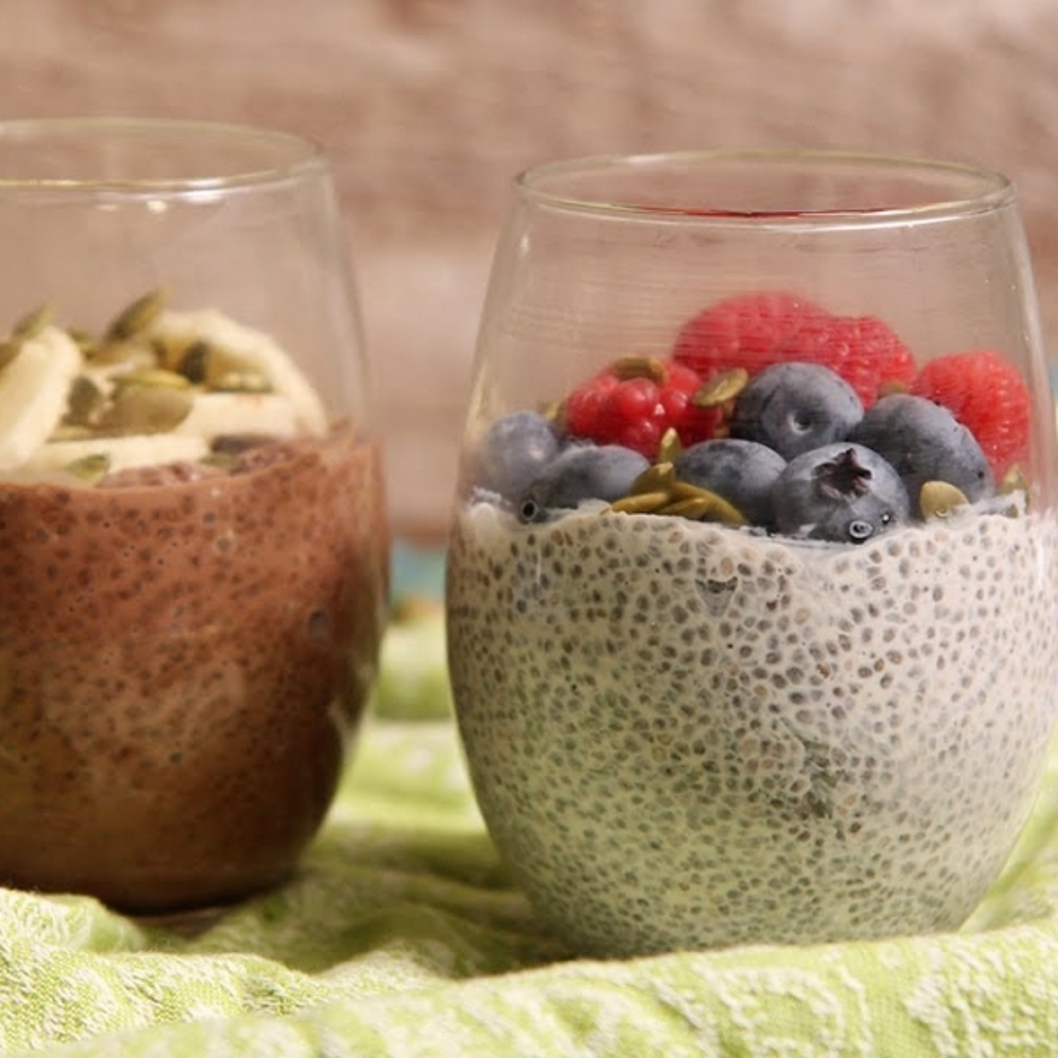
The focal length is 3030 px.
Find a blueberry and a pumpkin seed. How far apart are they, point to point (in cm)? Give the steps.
Blueberry: pixel (924, 445), depth ≈ 41.0 cm
Pumpkin seed: pixel (147, 409), depth ≈ 45.1 cm
Offset across the image ≈ 11.1 cm
Depth offset = 45.1 − 41.0 = 4.1 cm
Distance = √(offset across the image² + depth offset²) = √(11.1² + 4.1²) = 11.8 cm
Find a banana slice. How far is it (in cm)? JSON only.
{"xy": [119, 452], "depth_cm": 44.7}
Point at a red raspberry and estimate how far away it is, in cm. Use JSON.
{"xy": [640, 409], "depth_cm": 41.5}
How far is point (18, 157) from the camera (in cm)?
50.5
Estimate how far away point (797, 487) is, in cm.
40.6
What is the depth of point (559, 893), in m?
0.445
